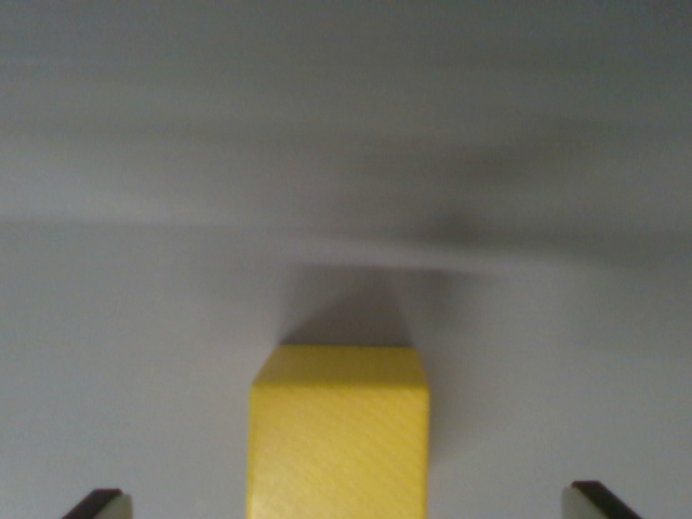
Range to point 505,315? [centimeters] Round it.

20

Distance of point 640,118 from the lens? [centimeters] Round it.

19

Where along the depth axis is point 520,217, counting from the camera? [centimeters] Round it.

19

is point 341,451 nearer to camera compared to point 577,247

Yes

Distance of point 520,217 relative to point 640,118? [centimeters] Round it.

4

